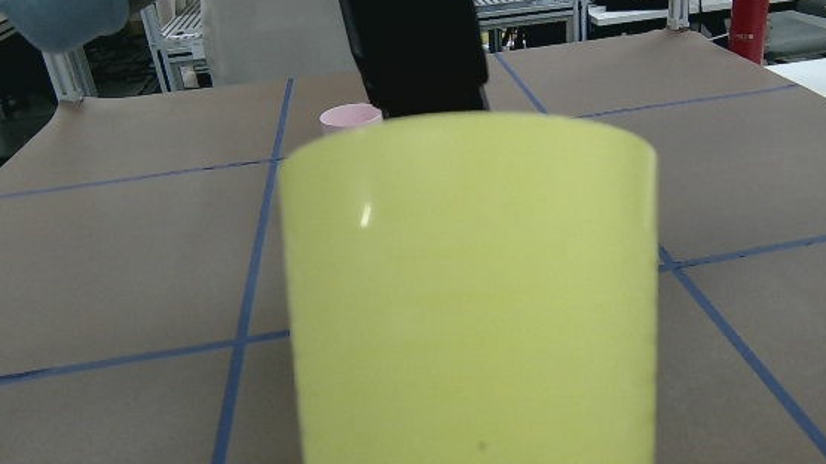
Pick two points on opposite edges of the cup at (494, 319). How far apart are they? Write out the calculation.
True size ~ 7.5 cm
Edges: (291, 319), (655, 319)
Size in the image = 655 - 291 = 364 px
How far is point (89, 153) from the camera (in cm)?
103.0
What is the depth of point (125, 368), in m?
0.576
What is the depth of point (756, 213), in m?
0.727
